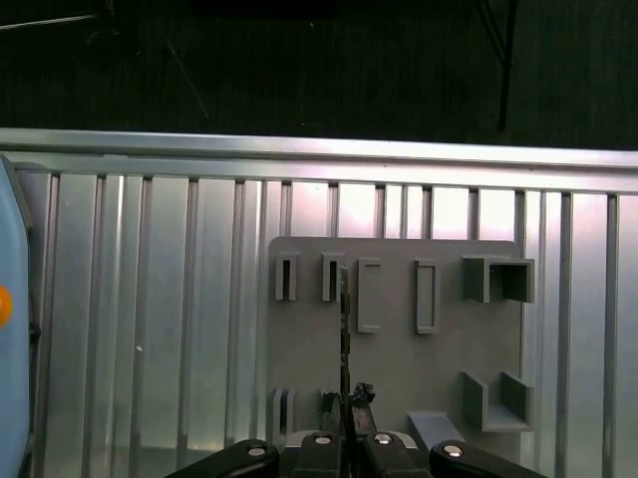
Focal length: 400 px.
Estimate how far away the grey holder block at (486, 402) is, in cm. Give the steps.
Physical span ≈ 5.0 cm
Opposite edges: (463, 402), (531, 402)
Apparent span = 531 - 463 = 68 px
Distance = focal length · physical span / apparent span = 400 · 5.0 / 68 = 29.4 cm
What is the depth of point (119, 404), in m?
0.33
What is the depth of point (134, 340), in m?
0.33
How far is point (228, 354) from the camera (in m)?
0.33
